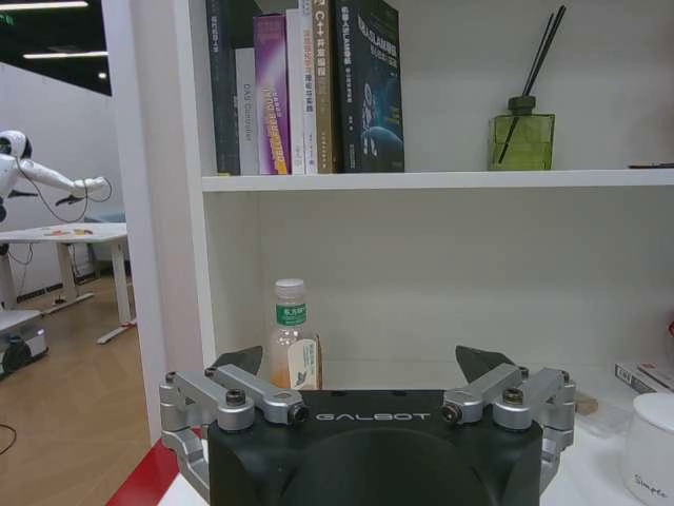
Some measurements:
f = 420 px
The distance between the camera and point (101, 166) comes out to 4.9 metres.
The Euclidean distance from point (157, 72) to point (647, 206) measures 0.9 metres.
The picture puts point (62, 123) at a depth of 4.4 metres.
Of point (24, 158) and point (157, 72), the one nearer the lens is point (157, 72).
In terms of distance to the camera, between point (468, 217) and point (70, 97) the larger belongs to point (70, 97).
